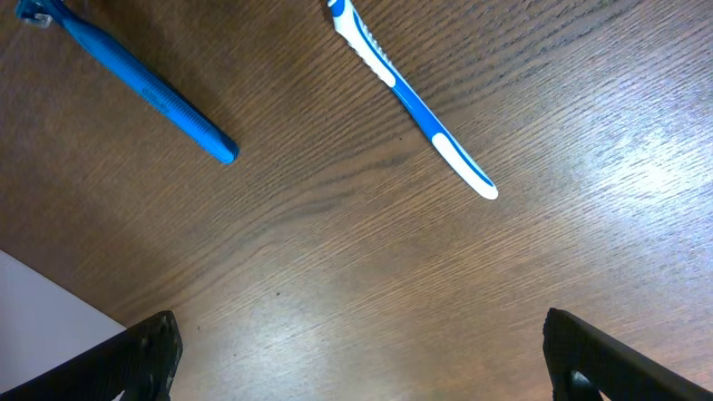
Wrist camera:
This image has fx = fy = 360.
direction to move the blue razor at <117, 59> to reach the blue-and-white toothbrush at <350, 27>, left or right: right
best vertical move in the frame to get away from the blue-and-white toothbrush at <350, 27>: down
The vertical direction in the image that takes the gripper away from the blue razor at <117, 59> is down.
